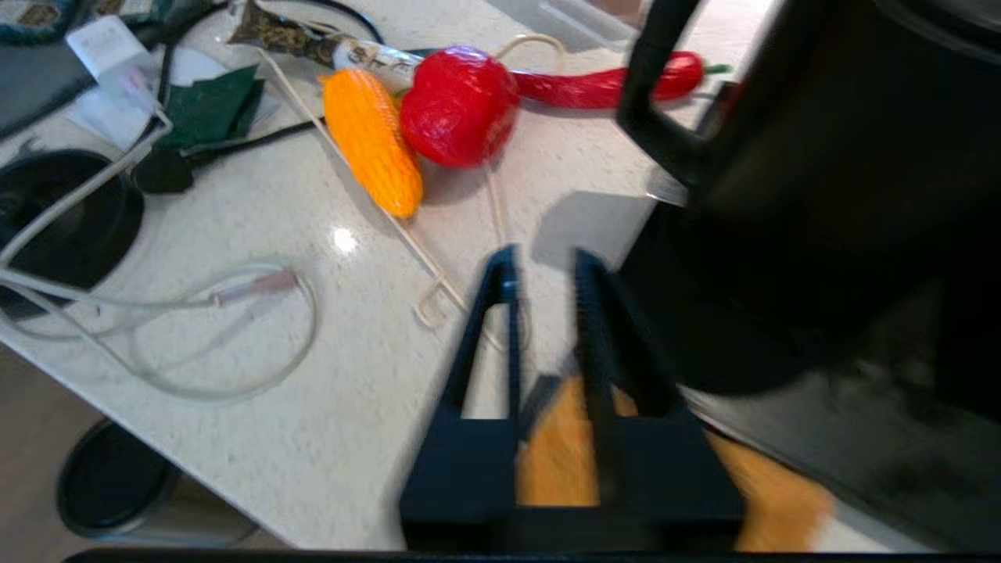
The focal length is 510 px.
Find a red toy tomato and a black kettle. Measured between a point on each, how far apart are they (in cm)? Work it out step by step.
Red toy tomato: at (460, 100), depth ≈ 30.7 cm
Black kettle: at (839, 170), depth ≈ 21.6 cm
Difference in the image plane ≈ 18.2 cm
Depth difference = 30.7 - 21.6 = 9.1 cm
Straight-line distance = √(difference in the image plane² + depth difference²) = √(18.2² + 9.1²) = 20.3 cm
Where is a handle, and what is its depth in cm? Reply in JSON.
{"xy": [672, 145], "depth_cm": 28.9}
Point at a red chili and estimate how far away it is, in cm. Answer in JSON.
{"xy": [589, 91], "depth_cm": 37.4}
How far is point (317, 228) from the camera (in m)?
0.35
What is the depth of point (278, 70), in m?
0.41
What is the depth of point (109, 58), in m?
0.42
